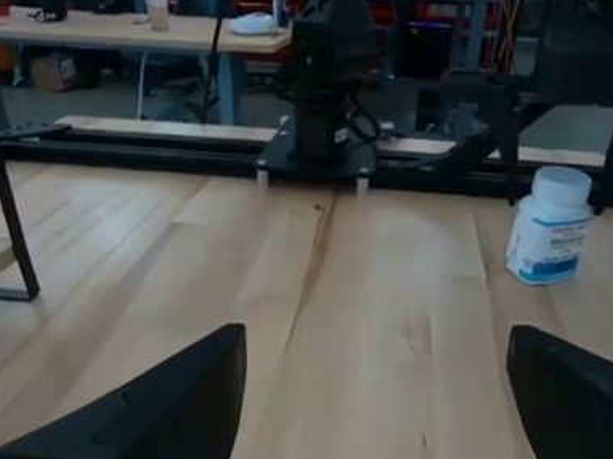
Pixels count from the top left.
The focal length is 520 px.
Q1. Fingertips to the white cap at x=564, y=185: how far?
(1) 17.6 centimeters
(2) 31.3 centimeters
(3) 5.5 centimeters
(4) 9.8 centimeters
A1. 2

